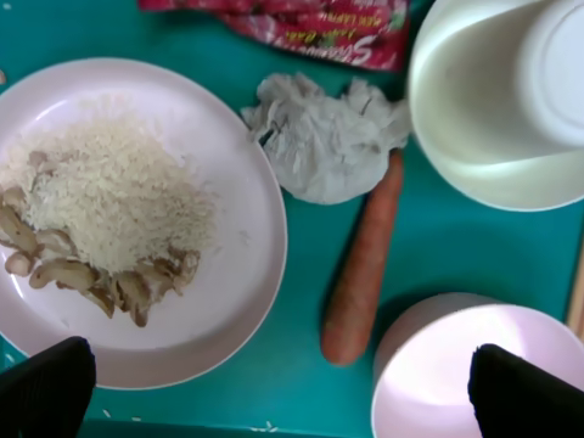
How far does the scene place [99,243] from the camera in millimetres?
221

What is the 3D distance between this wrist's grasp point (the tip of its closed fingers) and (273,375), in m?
0.171

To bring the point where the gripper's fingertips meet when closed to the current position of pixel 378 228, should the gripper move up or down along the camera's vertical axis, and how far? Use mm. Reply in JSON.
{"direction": "up", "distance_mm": 29}

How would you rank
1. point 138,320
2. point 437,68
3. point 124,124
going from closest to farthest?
1. point 437,68
2. point 124,124
3. point 138,320

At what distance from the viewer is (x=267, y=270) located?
0.225 meters

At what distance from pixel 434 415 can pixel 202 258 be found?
178mm

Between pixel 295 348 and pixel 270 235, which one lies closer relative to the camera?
pixel 270 235

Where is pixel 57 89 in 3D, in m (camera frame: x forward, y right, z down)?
(0.195, -0.118, -0.065)

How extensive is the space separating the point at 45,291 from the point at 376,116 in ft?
0.708

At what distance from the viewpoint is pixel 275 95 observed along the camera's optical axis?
19.8 centimetres

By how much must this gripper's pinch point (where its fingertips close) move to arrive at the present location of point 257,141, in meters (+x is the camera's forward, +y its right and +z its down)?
(0.104, -0.015, -0.073)

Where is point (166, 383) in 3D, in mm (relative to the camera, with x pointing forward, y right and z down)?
(232, -75, 98)

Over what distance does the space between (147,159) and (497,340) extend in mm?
233

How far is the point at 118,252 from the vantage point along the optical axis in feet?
0.730

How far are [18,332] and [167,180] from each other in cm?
13.0

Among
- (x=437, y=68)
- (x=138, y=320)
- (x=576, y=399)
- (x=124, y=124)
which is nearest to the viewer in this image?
(x=576, y=399)

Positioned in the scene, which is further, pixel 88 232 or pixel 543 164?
pixel 88 232

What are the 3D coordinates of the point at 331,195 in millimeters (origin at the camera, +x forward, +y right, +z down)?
(198, 20, -12)

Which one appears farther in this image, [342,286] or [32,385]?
[342,286]

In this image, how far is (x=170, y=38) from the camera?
0.691 feet

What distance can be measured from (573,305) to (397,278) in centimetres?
11.0

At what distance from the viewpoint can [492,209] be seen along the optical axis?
0.760ft

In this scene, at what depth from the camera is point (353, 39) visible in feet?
0.644

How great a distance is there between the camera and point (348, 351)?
0.722ft

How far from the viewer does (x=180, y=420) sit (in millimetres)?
259

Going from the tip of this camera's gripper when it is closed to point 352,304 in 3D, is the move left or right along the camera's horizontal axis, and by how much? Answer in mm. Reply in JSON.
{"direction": "right", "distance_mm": 36}

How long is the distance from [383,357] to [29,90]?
0.765 ft
